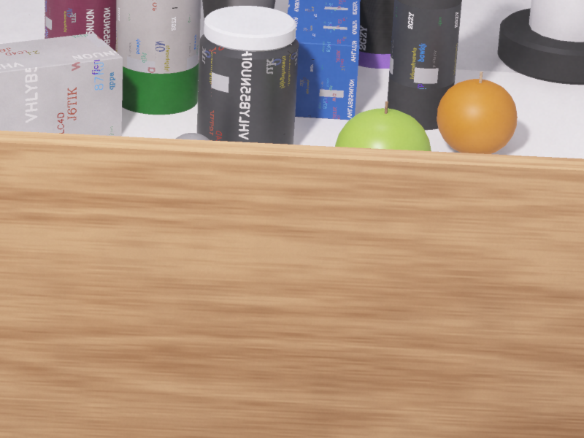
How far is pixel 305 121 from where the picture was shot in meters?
1.873

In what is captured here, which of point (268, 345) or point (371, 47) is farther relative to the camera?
point (371, 47)

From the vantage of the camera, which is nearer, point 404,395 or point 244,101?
point 404,395

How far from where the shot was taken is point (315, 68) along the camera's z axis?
73.25 inches

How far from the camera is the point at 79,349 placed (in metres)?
1.384

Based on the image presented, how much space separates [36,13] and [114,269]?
0.798 meters

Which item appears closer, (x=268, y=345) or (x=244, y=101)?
(x=268, y=345)

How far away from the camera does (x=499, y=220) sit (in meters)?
1.343

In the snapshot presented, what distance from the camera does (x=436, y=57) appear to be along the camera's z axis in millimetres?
1840

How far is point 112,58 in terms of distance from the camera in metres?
1.784

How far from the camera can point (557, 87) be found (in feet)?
6.508

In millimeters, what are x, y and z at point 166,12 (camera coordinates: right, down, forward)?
(-111, -183, 1829)

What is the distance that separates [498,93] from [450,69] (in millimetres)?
76

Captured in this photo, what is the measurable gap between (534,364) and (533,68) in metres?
0.659

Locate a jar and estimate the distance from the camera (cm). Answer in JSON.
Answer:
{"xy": [247, 76], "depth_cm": 173.5}

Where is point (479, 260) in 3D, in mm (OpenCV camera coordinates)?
(123, 28, 1355)

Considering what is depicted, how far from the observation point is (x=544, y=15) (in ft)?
6.578

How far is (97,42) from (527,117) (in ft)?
1.325
